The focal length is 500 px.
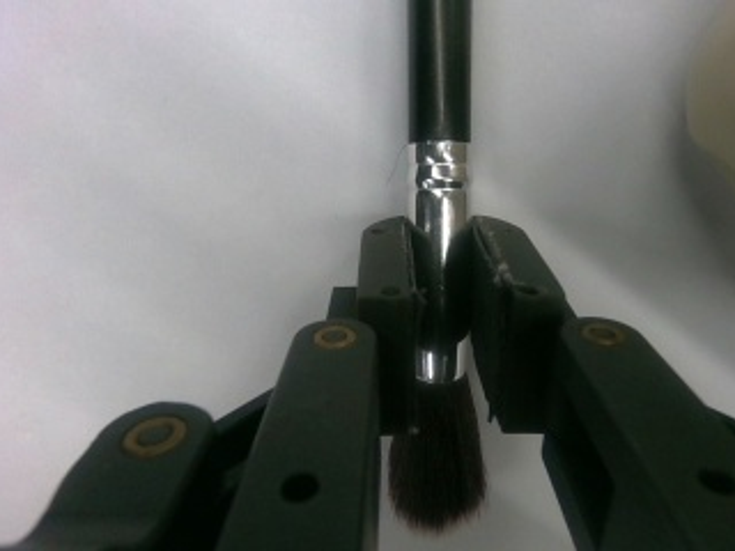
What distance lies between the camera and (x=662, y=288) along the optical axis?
0.336ft

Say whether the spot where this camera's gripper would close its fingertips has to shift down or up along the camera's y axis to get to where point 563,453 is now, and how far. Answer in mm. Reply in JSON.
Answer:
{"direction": "down", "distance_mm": 17}

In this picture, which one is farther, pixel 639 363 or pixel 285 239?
pixel 285 239

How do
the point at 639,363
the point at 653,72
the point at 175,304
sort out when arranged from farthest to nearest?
1. the point at 175,304
2. the point at 653,72
3. the point at 639,363

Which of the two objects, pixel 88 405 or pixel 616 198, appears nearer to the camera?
pixel 616 198

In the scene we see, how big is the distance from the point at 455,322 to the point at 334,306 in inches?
0.87

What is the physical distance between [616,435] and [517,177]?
0.203 feet

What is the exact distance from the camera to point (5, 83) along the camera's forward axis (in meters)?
0.111

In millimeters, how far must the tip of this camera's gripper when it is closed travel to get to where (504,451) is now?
35

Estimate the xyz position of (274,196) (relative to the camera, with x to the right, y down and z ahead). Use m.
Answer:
(-0.020, -0.017, 0.109)

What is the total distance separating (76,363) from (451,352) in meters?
0.089

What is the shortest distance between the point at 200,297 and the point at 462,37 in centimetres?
7.7

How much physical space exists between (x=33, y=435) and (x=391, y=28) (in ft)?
0.413

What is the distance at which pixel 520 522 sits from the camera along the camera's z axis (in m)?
0.116

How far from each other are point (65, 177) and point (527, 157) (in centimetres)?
10.0

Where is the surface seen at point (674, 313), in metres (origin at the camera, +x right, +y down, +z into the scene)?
(0.066, 0.008, 0.103)

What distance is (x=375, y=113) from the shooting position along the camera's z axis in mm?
103

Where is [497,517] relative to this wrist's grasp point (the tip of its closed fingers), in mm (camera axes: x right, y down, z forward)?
(14, 49, 5)

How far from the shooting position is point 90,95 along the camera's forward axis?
0.359 feet

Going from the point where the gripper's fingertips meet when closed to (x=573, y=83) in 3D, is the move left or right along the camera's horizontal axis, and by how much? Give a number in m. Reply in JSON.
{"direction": "right", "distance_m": 0.024}

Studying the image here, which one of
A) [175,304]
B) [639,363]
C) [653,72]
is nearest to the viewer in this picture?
[639,363]

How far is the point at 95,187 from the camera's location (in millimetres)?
113

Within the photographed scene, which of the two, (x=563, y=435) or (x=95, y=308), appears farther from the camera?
(x=95, y=308)

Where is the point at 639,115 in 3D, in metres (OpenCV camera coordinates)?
(0.055, -0.032, 0.097)

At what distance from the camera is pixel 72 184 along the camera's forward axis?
4.46 inches

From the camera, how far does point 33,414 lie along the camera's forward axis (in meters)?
0.125

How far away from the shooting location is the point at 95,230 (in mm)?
115
